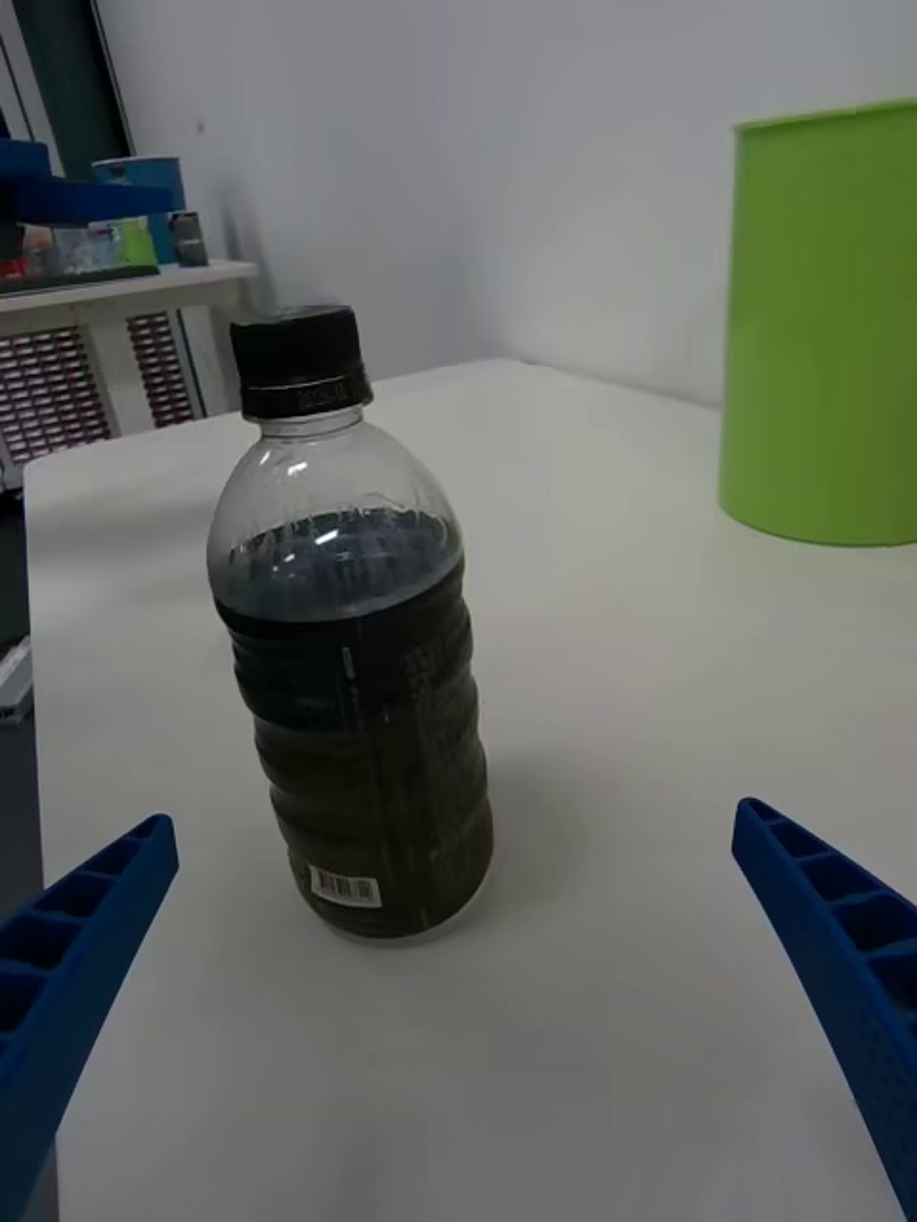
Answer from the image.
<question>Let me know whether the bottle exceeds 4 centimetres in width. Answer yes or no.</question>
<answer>yes</answer>
